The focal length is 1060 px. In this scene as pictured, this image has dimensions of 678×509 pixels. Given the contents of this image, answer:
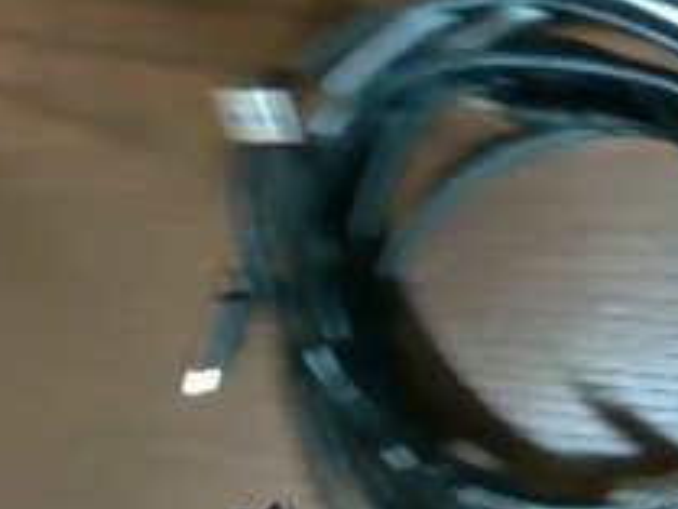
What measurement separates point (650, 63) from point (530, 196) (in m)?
0.039

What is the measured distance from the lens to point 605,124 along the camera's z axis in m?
0.209

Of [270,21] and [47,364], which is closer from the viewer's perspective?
[270,21]

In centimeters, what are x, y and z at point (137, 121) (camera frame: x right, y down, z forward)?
(-4.8, -3.3, 27.6)

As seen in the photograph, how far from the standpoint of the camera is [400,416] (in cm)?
24.4

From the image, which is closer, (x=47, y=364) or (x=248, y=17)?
(x=248, y=17)

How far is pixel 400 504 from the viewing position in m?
0.242

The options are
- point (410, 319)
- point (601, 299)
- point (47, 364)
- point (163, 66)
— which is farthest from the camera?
point (47, 364)

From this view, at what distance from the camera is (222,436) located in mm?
275

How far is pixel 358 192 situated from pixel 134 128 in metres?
0.068

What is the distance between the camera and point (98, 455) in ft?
0.973

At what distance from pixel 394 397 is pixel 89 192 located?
0.099 meters

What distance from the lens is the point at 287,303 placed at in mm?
247

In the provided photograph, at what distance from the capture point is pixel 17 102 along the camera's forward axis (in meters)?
0.295

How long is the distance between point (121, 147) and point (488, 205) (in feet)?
0.328

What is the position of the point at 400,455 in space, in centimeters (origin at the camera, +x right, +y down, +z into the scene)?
(1.5, 4.5, 24.0)

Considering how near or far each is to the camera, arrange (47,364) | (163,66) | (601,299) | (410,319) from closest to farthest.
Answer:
1. (601,299)
2. (410,319)
3. (163,66)
4. (47,364)

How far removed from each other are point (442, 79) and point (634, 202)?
0.048 m

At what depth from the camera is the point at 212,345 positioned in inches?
10.75

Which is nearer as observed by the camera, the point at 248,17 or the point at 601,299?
the point at 601,299

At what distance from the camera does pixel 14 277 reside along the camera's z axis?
0.304 meters

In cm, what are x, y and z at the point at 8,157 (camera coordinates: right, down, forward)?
(-8.5, -2.6, 29.9)
